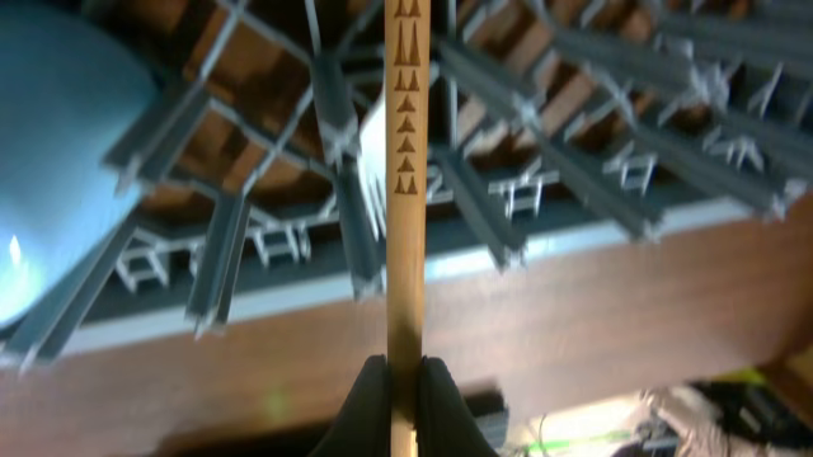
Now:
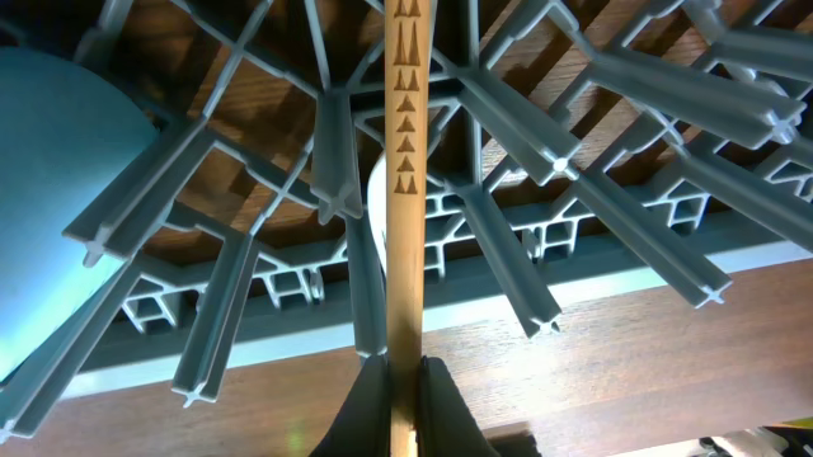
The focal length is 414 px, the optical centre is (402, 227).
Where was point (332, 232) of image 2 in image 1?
[318, 193]
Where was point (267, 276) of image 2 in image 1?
[257, 235]
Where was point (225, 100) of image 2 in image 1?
[221, 62]
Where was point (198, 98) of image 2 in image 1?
[194, 59]
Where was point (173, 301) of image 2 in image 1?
[165, 261]
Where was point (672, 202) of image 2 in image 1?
[623, 168]
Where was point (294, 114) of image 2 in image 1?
[284, 78]
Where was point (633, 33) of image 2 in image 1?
[589, 11]
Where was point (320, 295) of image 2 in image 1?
[307, 254]
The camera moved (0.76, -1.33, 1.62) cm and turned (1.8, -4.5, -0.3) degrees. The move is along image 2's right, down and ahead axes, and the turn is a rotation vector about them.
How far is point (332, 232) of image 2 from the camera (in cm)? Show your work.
In image 1: (318, 193)
Lens distortion: small
With the camera's turn undone = (318, 193) rotated by (-1.8, 4.5, 0.3) degrees = (352, 206)
Disparity in y = 206 - 232 = -26 px
Pixels from centre = 206 - 227 = -21 px
Depth = (focal length × move down - pixels from centre × move ahead) / disparity = (414 × (-1.33) - (-21) × 1.62) / (-26) = (-550.62 - (-34.02)) / (-26) = -516.6 / (-26) = 19.9 cm
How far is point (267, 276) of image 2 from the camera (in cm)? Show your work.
In image 1: (257, 235)
Lens distortion: small
With the camera's turn undone = (257, 235) rotated by (-1.8, 4.5, 0.3) degrees = (292, 247)
Disparity in y = 247 - 276 = -29 px
Pixels from centre = 247 - 227 = 20 px
Depth = (focal length × move down - pixels from centre × move ahead) / disparity = (414 × (-1.33) - 20 × 1.62) / (-29) = (-550.62 - 32.4) / (-29) = -583.02 / (-29) = 20.1 cm
